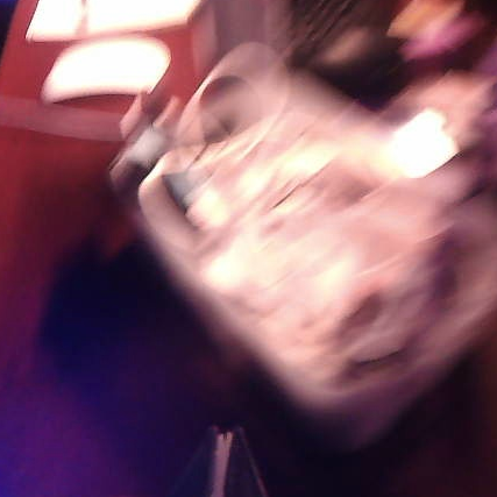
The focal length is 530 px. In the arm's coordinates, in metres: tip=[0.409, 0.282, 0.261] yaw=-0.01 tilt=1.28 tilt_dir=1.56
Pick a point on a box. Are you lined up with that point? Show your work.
Box: pixel (348, 282)
Going straight down, the gripper lands: below the image
Offset right in the image ≈ 0.043 m
Offset up in the image ≈ 0.116 m
Image right, in the arm's axes = (cos(yaw), sin(yaw)) = (cos(-0.01), sin(-0.01)) = (1.000, -0.010)
Image up, in the arm's axes = (-sin(yaw), cos(yaw)) = (0.010, 1.000)
Move = offset right · image right + offset up · image up = 0.043 · (1.000, -0.010) + 0.116 · (0.010, 1.000) = (0.044, 0.116) m
Goal = tip + move = (0.409, 0.282) + (0.044, 0.116) = (0.453, 0.398) m
Distance to move = √(0.044² + 0.116²) = 0.124 m
Lined up (within 0.02 m)? 0.124 ≥ 0.02, so no
